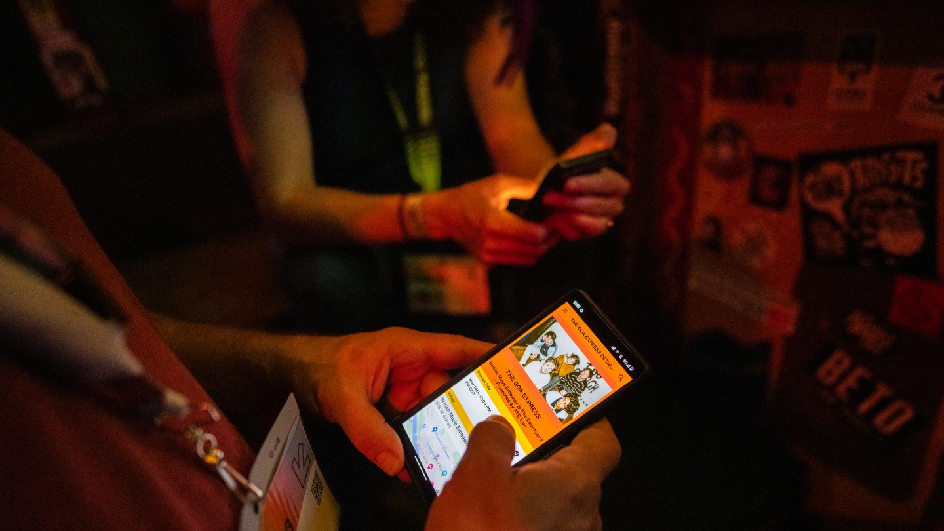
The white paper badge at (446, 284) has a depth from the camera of 0.73 meters.
